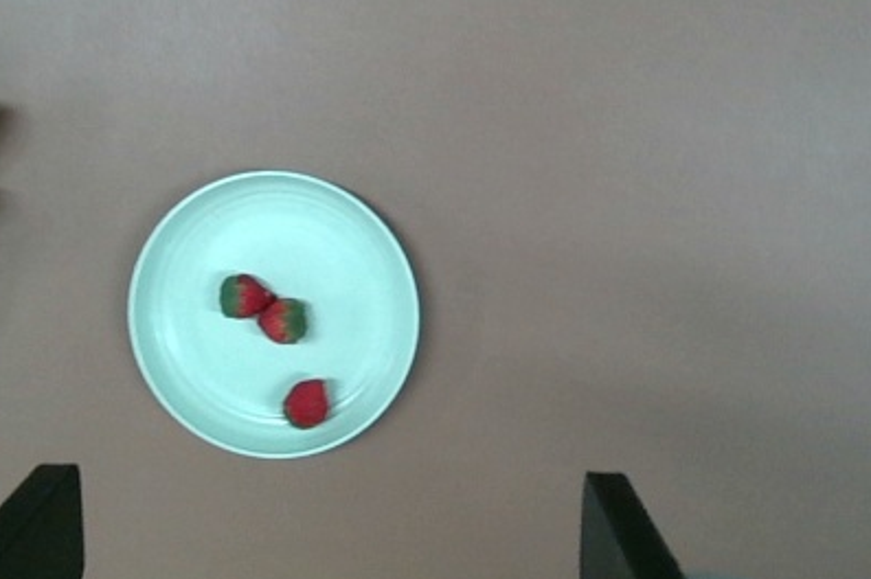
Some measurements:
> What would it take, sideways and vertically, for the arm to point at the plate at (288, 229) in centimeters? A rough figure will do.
left: 6 and up: 0
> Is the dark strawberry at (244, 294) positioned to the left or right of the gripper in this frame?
left
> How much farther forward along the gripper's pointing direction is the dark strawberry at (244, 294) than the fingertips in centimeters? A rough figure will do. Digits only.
41
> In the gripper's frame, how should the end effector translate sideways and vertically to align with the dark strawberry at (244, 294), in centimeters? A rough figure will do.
left: 9 and down: 4
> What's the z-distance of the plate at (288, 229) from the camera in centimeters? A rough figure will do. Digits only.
60
